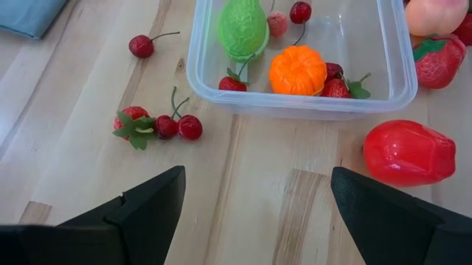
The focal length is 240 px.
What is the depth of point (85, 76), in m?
0.251
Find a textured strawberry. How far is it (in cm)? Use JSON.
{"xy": [439, 52], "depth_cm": 21.8}
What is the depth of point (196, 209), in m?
0.209
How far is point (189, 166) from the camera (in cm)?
22.1
